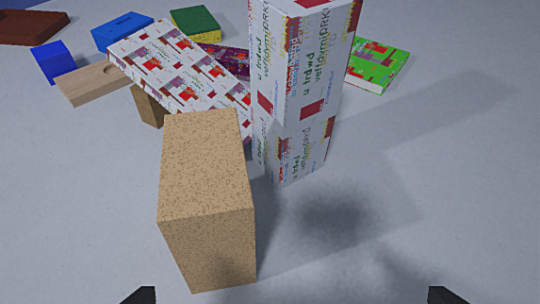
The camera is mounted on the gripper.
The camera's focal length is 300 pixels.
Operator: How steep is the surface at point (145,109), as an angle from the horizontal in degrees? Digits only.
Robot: 90
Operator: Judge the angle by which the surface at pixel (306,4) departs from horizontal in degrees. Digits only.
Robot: 0
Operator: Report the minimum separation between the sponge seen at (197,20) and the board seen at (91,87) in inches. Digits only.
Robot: 3.7
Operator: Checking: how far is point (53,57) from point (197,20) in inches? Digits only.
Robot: 9.5
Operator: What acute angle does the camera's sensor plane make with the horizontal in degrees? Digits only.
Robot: 41
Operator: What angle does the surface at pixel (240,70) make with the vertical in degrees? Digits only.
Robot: 0
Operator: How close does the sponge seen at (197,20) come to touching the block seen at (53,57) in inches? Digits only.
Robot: 6.8
